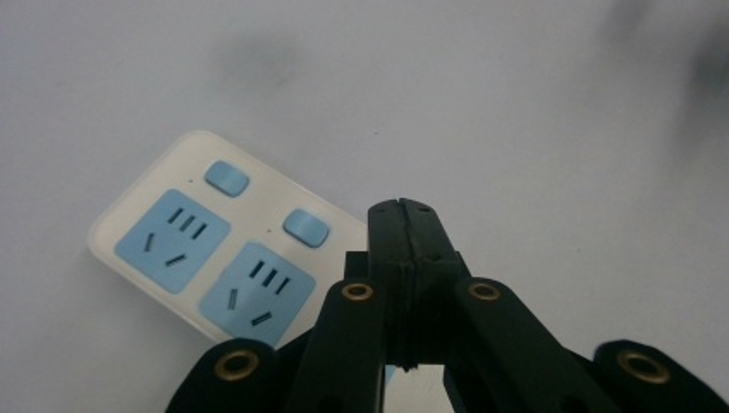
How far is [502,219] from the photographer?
20.0cm

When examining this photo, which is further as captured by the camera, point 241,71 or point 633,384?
point 241,71

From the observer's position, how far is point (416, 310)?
8.0 cm

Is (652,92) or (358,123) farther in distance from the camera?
(652,92)

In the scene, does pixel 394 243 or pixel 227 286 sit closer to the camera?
pixel 394 243

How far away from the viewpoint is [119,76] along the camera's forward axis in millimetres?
216

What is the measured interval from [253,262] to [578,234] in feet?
0.550

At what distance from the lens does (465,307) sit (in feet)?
0.224

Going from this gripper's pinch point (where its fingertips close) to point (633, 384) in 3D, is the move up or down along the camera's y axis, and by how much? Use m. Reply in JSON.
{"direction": "down", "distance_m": 0.018}

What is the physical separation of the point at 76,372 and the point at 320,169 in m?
0.140

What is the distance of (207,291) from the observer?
14.5 cm

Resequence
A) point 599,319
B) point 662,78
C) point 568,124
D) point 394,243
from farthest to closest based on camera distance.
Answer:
point 662,78 > point 568,124 > point 599,319 > point 394,243

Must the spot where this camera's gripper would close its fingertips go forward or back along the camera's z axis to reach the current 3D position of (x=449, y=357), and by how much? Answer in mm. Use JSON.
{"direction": "back", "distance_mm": 37}

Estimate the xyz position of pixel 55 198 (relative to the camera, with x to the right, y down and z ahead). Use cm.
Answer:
(-15.4, -0.4, 18.4)

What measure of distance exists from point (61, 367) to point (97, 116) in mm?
129

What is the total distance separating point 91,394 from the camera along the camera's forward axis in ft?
0.501

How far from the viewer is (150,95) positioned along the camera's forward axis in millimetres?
213

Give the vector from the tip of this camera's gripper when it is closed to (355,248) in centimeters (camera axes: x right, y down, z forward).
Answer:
(-1.4, 1.0, 4.4)

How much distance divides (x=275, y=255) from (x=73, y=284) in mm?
99

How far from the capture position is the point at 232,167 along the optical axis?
0.166 metres

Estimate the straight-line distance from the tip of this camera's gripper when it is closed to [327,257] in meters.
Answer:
0.050

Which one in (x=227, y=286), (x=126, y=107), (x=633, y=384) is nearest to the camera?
(x=633, y=384)

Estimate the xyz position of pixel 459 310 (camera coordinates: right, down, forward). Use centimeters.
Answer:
(1.8, 1.9, 7.0)

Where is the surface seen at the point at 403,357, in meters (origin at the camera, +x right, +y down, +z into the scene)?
(0.008, 0.032, 0.081)

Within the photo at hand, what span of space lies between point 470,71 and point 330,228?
5.85 inches

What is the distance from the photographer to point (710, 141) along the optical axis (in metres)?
0.232

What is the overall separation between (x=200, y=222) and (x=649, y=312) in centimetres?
21.9
